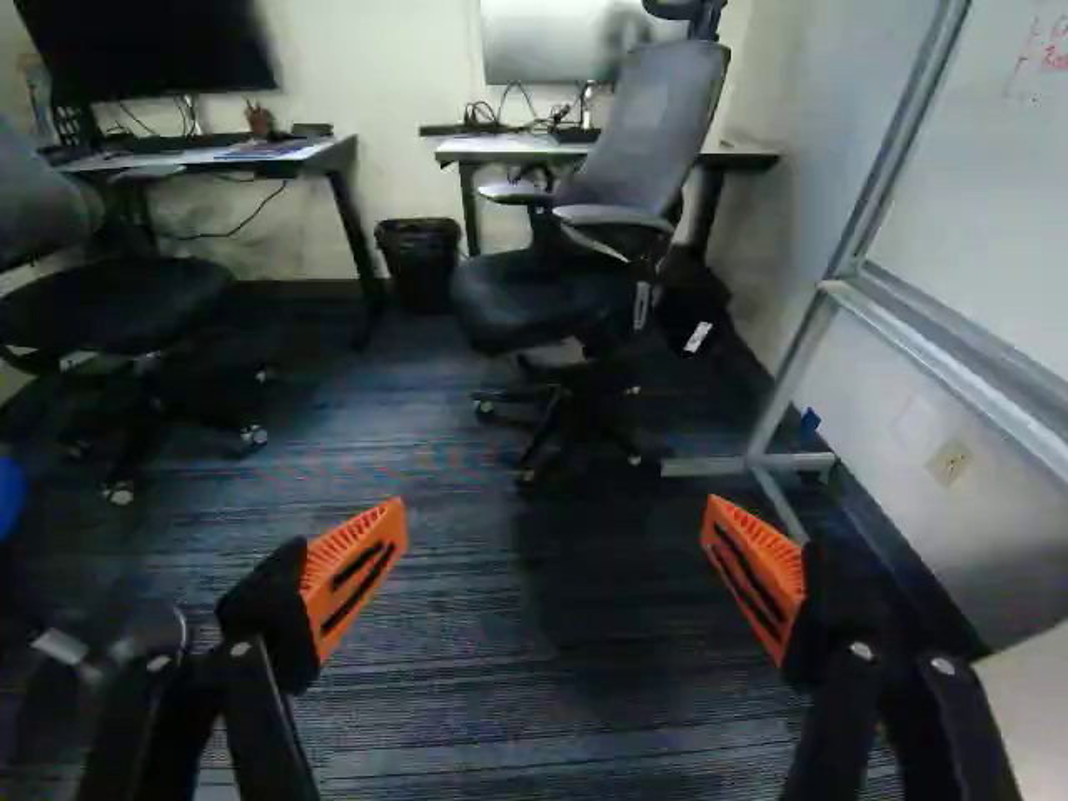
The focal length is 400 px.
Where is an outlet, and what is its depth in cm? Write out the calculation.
Pixel: (952, 459)
Opposite edges: (934, 478), (967, 445)
Apparent span = √((967 − 934)² + (478 − 445)²) = 47 px
Actual span ≈ 10.0 cm
Distance = focal length × actual span / apparent span = 400 × 10.0 / 47 = 85.1 cm
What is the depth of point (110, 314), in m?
0.963
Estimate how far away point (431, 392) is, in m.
1.568
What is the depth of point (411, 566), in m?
1.031
